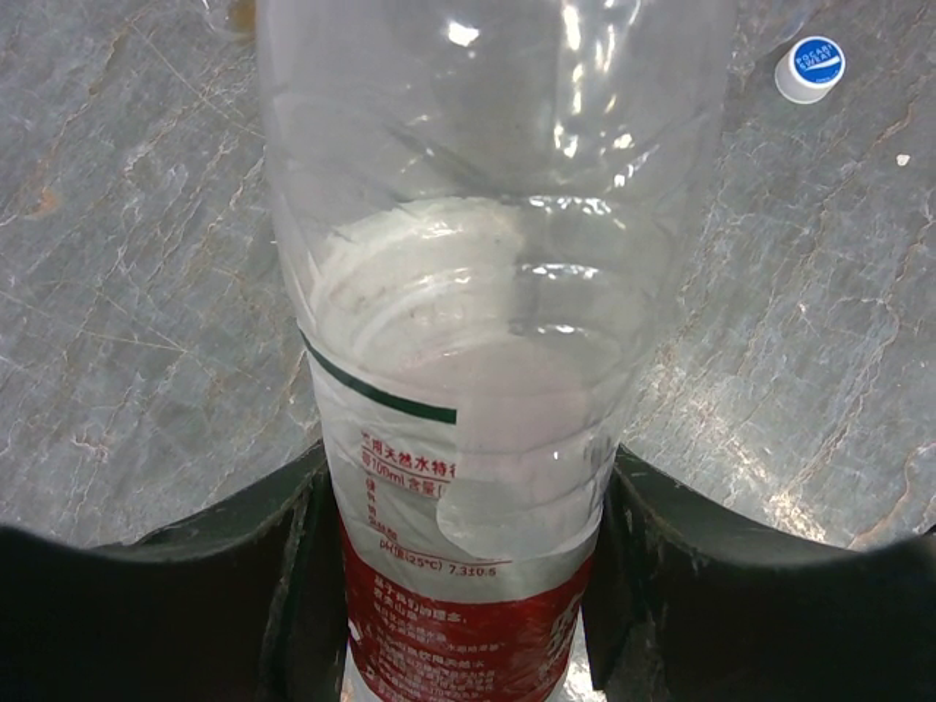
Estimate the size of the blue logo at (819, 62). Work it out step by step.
Actual span ≈ 2.4 cm
Opposite edges: (801, 44), (834, 78)
Span in the image = √((834 - 801)² + (78 - 44)²) = 47 px
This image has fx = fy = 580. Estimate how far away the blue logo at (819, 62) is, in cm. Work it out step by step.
Depth = focal length × actual span / span in the image = 580 × 2.4 / 47 = 29.6 cm
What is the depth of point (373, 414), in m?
0.073
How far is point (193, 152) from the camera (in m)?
0.319
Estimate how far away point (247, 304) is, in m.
0.309
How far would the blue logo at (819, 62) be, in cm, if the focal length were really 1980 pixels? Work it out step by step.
Depth = focal length × actual span / span in the image = 1980 × 2.4 / 47 = 101.1 cm
